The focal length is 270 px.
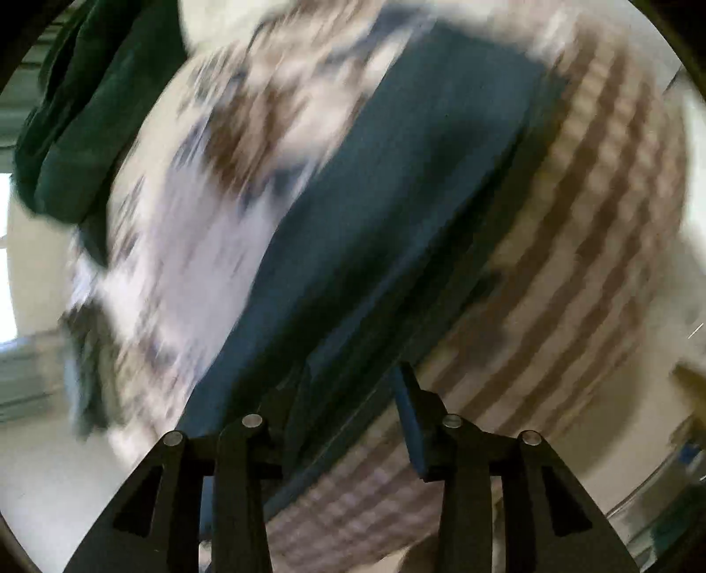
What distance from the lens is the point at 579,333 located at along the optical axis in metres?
0.151

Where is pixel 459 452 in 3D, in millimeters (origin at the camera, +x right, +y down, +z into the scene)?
(27, 39, 57)

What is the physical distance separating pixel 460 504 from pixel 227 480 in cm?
5.3

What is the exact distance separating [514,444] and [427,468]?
0.099 ft

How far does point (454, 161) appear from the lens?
143 mm

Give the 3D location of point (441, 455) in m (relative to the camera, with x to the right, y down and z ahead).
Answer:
(0.023, 0.042, 0.060)

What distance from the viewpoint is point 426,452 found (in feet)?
0.202

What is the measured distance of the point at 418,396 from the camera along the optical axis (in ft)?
0.280

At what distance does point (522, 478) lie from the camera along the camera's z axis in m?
0.048

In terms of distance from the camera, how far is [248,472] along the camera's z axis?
0.164 ft

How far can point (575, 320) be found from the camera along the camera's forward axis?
151 mm

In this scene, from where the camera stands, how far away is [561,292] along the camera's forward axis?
0.506 feet

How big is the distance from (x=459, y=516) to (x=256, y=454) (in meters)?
0.054

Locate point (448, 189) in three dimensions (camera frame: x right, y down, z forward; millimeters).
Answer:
(57, -70, 147)

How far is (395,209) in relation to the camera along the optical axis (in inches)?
6.10
